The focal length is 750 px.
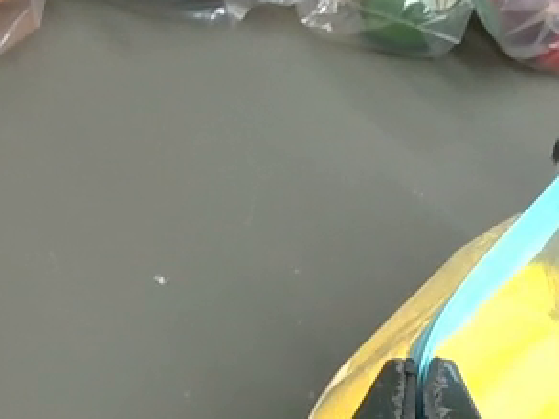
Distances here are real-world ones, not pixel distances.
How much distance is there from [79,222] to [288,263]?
0.119 metres

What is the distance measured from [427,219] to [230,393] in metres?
0.181

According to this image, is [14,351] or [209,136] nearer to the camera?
[14,351]

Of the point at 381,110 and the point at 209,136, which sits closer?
the point at 209,136

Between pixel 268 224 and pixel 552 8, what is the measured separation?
233 mm

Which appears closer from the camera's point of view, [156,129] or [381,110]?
[156,129]

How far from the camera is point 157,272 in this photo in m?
0.438

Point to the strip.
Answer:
(512, 253)

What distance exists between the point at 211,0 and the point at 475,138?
0.211 meters

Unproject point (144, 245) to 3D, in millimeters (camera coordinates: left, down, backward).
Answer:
(75, 22, -447)

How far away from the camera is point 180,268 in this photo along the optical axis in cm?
44.2

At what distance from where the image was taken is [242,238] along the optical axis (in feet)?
1.510

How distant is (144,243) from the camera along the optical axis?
1.468ft

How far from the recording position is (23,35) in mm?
503

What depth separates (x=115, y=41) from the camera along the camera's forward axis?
0.536 m

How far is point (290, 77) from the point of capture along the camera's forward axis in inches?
21.55

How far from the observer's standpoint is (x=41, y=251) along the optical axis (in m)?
0.433

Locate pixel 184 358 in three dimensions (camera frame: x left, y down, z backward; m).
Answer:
(0.050, 0.080, -0.409)
